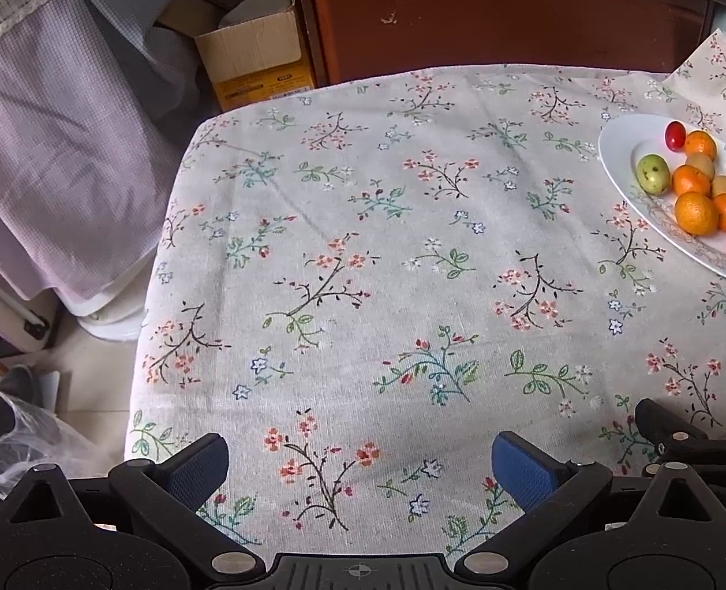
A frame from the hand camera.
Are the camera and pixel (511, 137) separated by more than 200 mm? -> Yes
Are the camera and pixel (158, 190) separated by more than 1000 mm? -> No
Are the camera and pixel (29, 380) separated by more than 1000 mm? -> No
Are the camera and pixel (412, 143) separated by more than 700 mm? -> No
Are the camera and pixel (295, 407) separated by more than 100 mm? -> Yes
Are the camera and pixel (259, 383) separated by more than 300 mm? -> No
